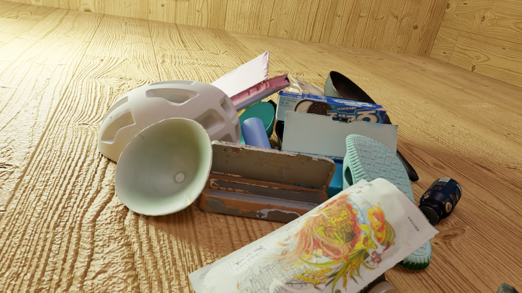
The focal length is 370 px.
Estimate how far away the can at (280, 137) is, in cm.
83.5
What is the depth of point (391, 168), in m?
0.603
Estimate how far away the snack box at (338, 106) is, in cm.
80.2
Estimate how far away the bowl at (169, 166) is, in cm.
60.9
